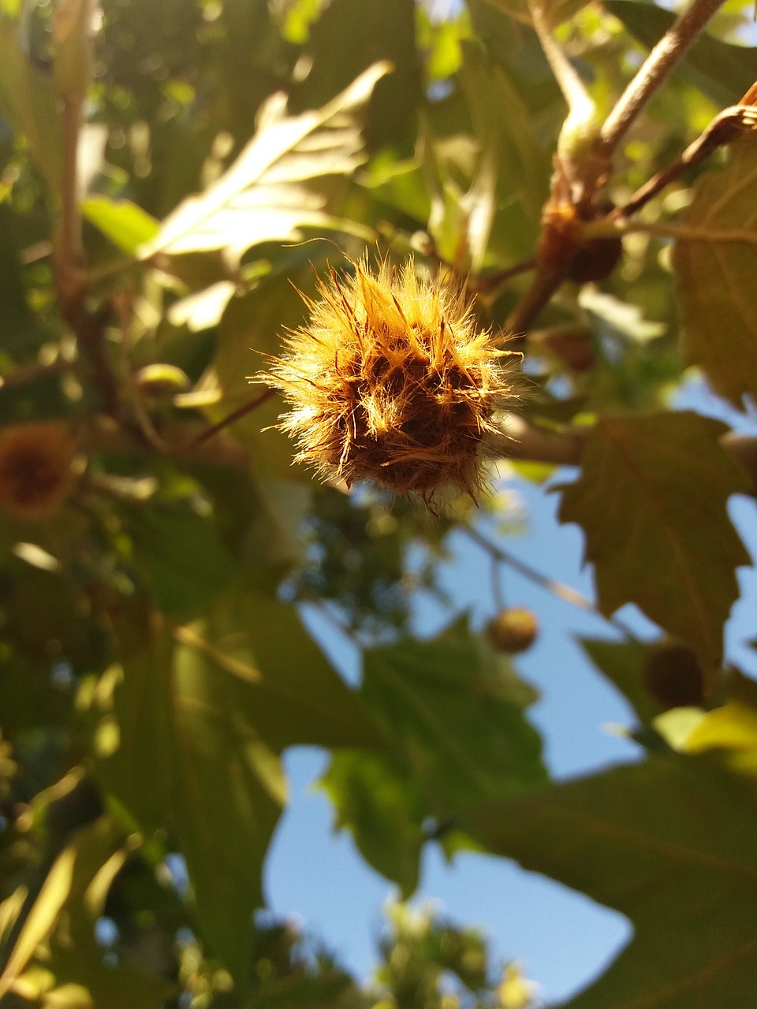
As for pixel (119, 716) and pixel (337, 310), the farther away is pixel (119, 716).
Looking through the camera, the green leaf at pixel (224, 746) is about 326 mm away.
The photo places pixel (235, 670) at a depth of 333 mm.
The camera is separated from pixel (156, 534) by 385 mm.
